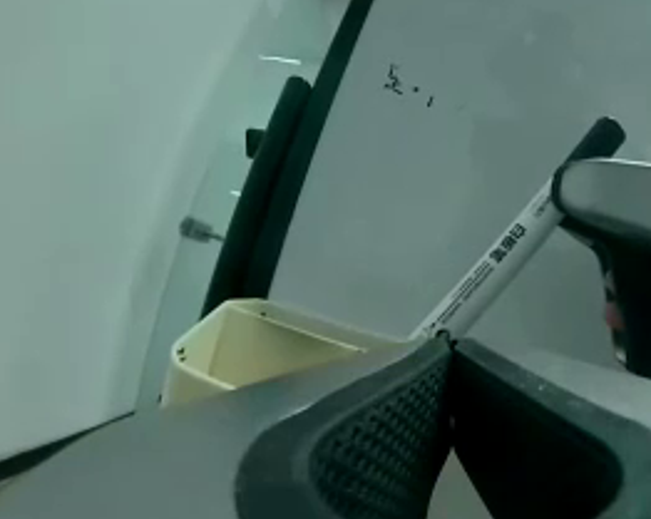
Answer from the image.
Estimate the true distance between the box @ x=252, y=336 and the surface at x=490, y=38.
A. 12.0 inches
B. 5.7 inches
A
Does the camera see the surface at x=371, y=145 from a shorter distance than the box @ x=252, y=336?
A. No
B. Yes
A
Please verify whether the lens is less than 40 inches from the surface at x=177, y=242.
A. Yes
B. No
B
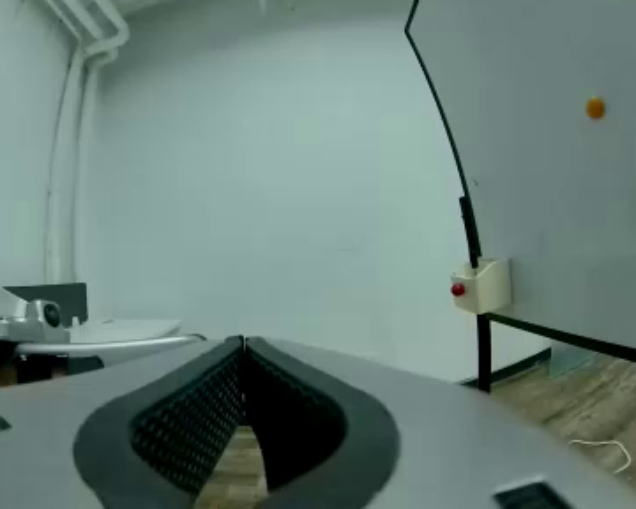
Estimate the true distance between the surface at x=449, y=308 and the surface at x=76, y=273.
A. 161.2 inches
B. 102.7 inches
B
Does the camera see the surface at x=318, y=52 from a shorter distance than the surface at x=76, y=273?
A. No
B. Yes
A
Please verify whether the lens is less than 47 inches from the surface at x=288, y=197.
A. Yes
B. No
B
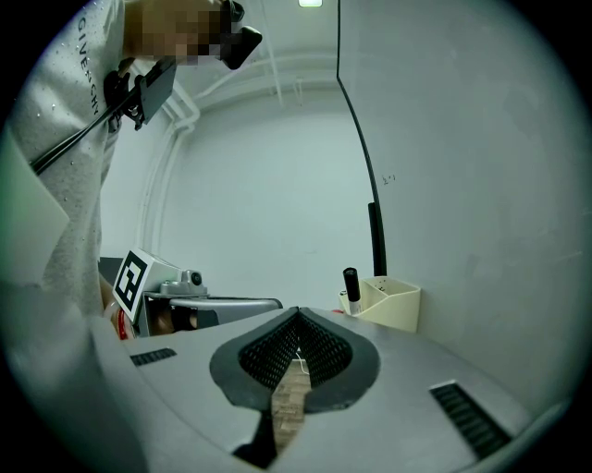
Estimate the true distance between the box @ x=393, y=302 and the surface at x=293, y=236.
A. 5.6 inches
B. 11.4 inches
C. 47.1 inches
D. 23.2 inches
C
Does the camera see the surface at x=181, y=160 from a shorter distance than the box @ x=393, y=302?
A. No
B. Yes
A
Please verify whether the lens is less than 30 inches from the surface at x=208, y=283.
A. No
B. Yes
A
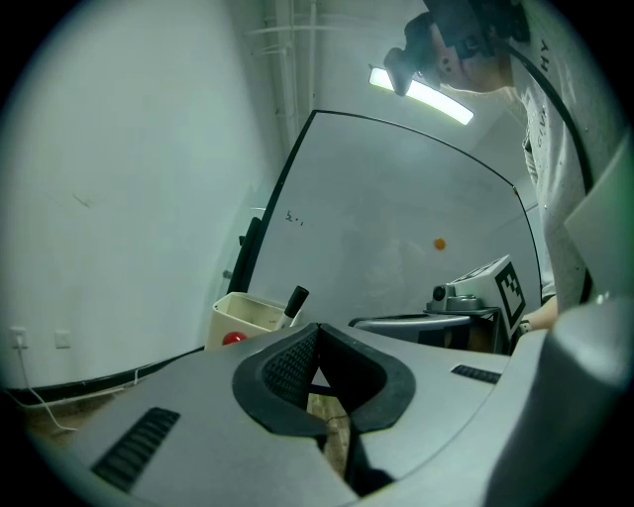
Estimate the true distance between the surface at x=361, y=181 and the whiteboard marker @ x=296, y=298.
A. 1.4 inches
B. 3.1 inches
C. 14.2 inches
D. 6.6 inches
C
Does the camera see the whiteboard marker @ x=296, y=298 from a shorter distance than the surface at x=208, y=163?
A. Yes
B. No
A
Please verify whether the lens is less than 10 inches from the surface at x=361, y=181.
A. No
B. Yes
A
